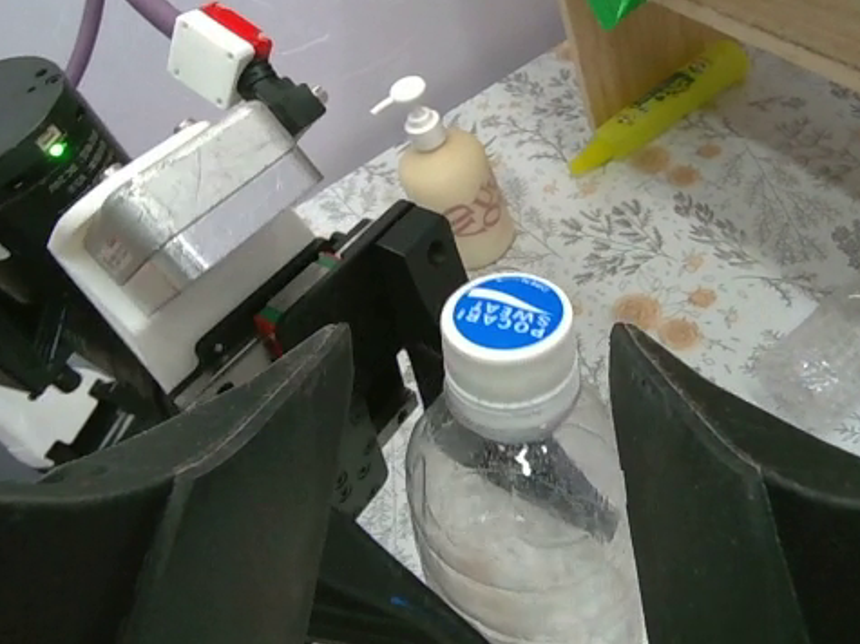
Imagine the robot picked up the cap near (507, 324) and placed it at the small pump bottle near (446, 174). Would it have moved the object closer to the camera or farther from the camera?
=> farther
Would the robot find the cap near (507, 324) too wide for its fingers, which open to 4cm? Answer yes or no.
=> no
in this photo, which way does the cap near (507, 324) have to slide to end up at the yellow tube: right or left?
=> right
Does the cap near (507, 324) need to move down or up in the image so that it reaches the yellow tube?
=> up
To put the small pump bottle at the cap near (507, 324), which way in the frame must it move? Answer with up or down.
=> down
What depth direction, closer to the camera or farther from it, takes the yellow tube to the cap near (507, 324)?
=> closer
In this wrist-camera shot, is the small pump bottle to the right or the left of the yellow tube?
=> left
